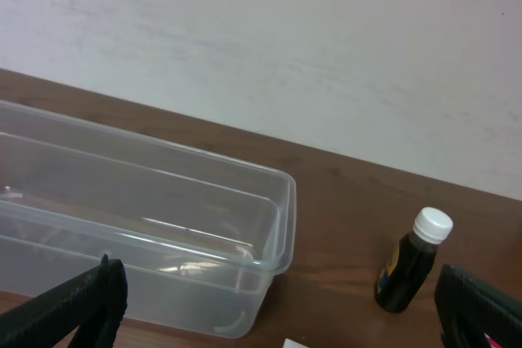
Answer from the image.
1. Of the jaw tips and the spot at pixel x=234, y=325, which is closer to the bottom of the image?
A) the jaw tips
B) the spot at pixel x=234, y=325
B
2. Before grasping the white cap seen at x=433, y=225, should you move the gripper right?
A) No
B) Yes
B
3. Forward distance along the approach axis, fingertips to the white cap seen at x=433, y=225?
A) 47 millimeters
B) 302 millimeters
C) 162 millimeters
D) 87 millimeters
C
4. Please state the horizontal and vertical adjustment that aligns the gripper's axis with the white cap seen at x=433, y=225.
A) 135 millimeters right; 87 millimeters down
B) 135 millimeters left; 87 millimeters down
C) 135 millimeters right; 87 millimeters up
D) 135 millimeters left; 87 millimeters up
A
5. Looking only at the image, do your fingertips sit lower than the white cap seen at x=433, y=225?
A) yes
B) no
A
